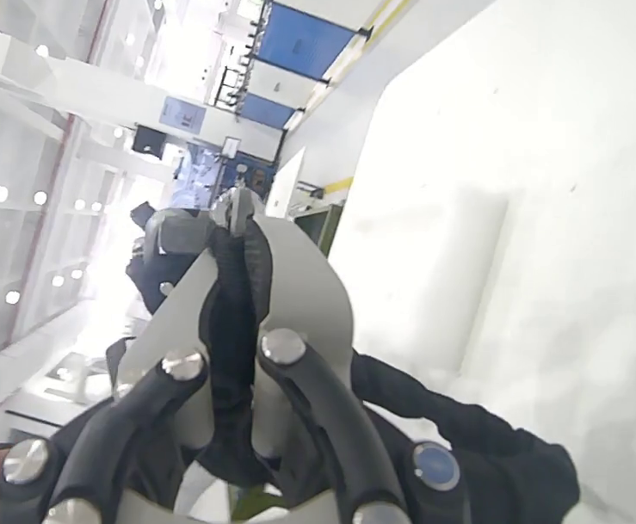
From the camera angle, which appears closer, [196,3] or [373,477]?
[373,477]

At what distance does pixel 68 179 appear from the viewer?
492.2 centimetres

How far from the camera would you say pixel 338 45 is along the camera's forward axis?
403.7 cm

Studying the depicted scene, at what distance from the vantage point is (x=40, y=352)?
15.620 ft

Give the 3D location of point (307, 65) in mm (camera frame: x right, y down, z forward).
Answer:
(-96, -2071, 4391)

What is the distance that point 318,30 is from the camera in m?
3.879

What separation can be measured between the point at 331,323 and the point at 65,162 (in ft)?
19.326

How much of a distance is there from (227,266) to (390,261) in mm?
404

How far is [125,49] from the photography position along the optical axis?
5285 mm

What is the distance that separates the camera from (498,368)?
333 millimetres

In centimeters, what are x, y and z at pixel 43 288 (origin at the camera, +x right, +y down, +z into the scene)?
(-368.2, 37.8, 499.5)

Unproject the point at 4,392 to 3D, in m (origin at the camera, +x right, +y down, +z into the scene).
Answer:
(-3.681, 1.585, 4.252)

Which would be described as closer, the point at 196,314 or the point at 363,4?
the point at 196,314

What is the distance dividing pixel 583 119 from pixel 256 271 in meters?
0.321

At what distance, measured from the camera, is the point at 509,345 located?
331 mm

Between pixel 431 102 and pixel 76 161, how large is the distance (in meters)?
5.596

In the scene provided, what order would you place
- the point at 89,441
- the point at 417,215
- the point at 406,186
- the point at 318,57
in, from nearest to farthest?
the point at 89,441
the point at 417,215
the point at 406,186
the point at 318,57

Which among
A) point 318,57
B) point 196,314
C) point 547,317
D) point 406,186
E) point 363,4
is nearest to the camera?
point 196,314

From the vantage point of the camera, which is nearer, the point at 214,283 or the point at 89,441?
the point at 89,441

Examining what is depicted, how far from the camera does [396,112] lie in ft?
2.203

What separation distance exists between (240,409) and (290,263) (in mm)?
44

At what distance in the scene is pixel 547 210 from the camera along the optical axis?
0.339 meters

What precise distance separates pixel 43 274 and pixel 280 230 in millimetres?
6005
